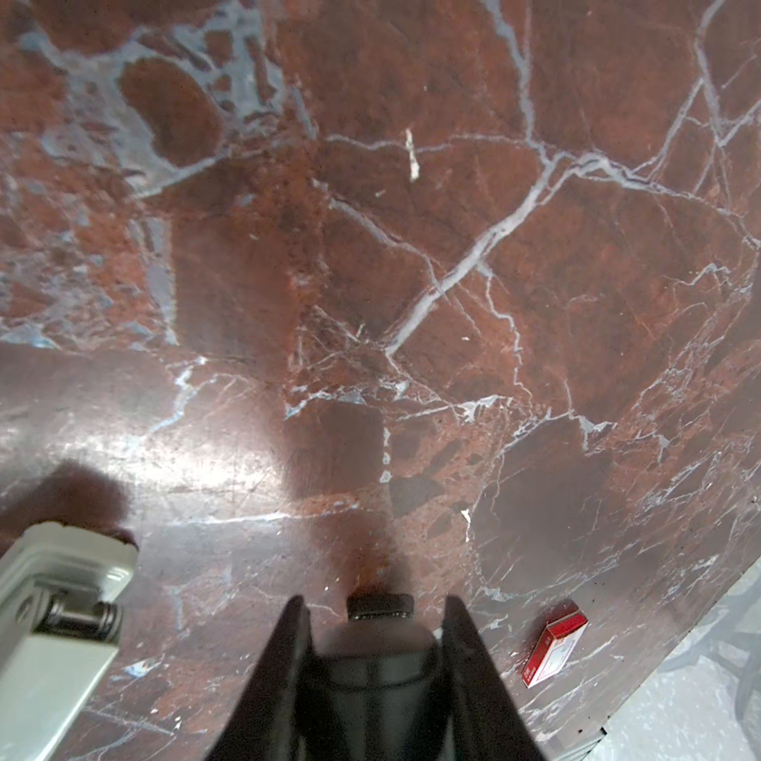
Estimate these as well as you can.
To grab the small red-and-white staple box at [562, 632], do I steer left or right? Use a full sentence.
The side of the gripper that the small red-and-white staple box at [562, 632] is on is the right.
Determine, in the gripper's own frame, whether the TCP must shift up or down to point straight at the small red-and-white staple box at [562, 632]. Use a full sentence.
In the tool frame, pointing straight at the small red-and-white staple box at [562, 632] requires the gripper to move down.
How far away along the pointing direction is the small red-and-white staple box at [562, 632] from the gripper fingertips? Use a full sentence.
The small red-and-white staple box at [562, 632] lies ahead of the gripper tips, along the gripper axis, by 15.9 cm.
